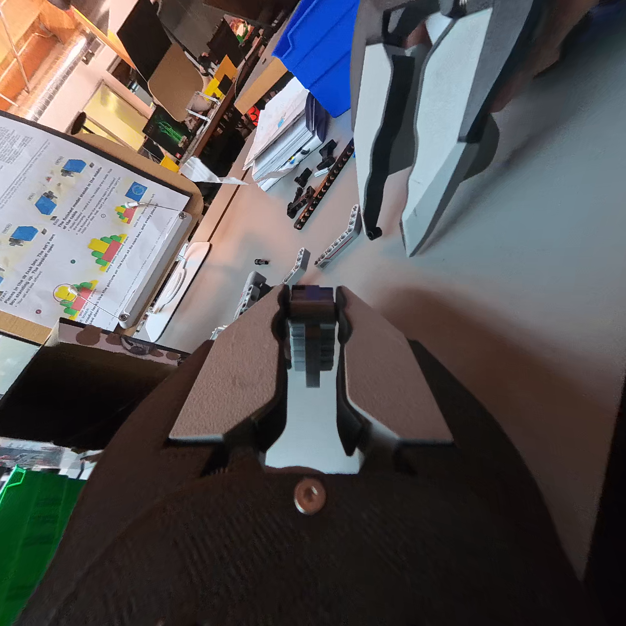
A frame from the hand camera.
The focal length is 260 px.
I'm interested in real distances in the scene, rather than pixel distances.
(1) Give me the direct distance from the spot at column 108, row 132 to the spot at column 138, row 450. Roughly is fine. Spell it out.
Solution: two hundred sixty-six inches
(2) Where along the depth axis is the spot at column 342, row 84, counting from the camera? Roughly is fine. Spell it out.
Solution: twelve inches
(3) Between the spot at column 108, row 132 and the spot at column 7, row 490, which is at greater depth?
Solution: the spot at column 108, row 132
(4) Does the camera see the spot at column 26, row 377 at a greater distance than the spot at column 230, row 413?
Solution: yes
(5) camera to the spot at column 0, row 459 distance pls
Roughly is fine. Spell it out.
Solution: thirteen inches
